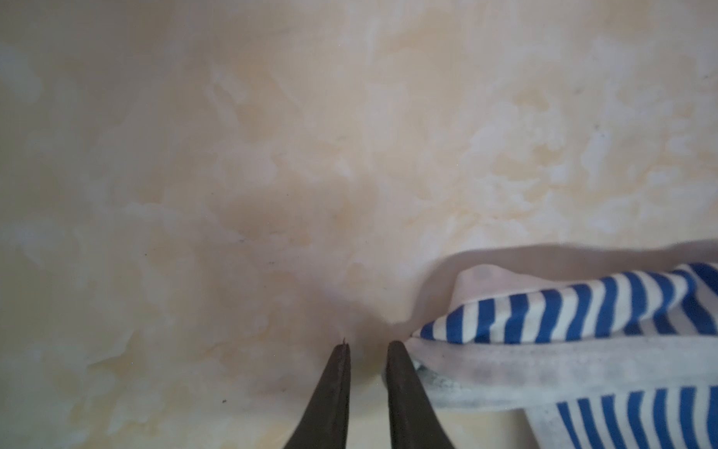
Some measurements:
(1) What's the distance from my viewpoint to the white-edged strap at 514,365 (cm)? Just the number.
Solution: 9.0
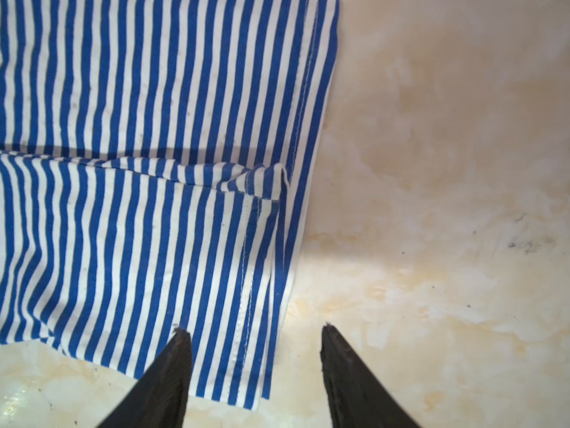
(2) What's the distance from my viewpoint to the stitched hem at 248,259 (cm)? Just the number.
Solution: 14.2
